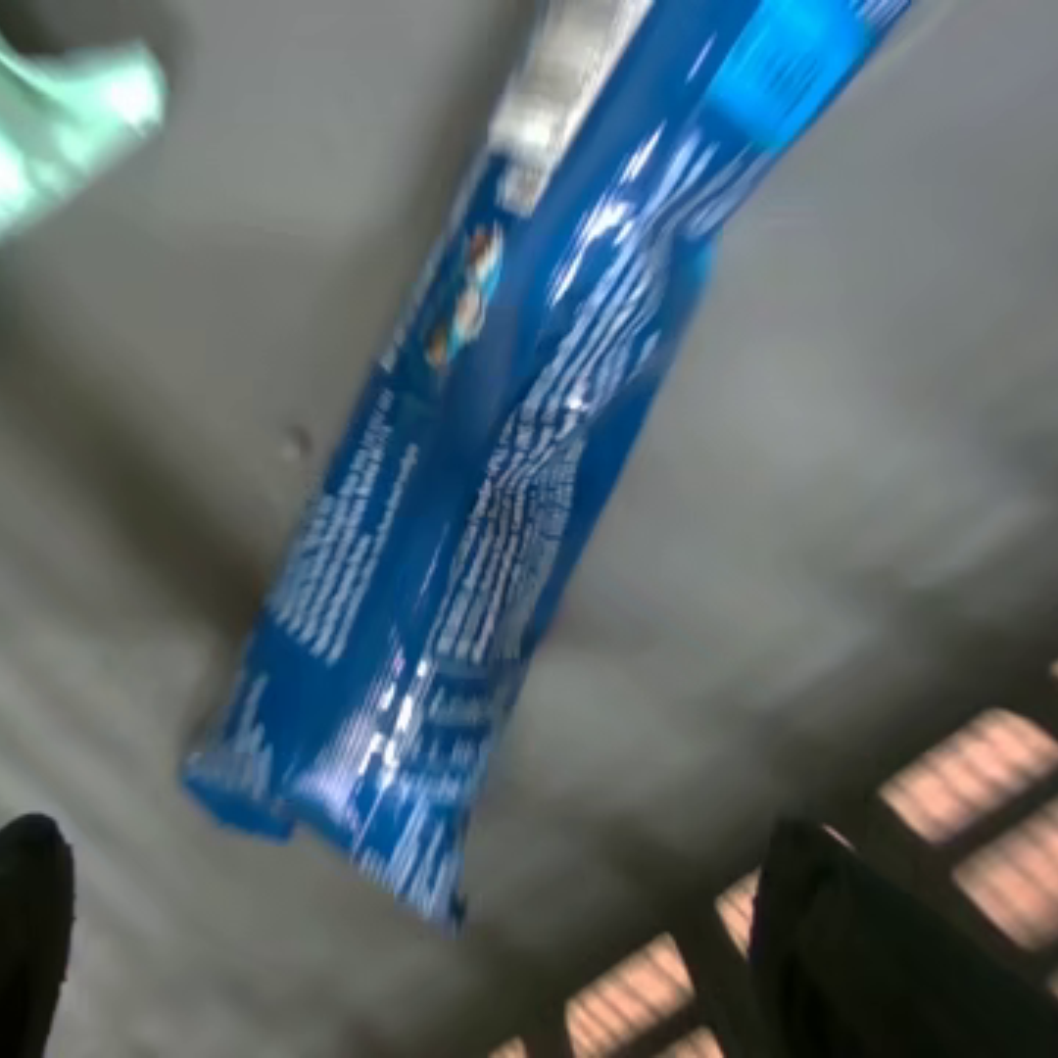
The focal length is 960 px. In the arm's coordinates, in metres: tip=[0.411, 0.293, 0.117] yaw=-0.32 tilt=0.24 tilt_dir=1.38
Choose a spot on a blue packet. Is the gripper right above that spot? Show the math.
Blue packet: at (671, 89)
Spot straight below the gripper: (407, 649)
Gap right in the image ≈ 0.039 m
Gap up in the image ≈ 0.089 m
Image right, in the arm's axes = (cos(yaw), sin(yaw)) = (cos(-0.32), sin(-0.32)) = (0.949, -0.315)
Image up, in the arm's axes = (-sin(yaw), cos(yaw)) = (0.315, 0.949)
Move = gap right * image right + gap up * image up = 0.039 * (0.949, -0.315) + 0.089 * (0.315, 0.949) = (0.065, 0.072) m
New position = tip + move = (0.411, 0.293) + (0.065, 0.072) = (0.476, 0.365) m
Distance to move = sqrt(0.065^2 + 0.072^2) = 0.097 m
Lined up (within 0.02 m)? 0.097 >= 0.02, so no
